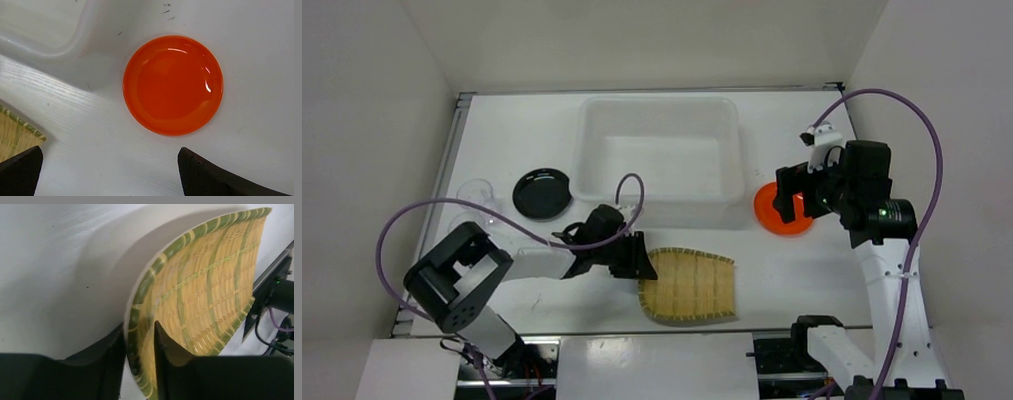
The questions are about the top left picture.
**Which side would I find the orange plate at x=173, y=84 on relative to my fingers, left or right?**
right

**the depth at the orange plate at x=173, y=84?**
36.2 cm

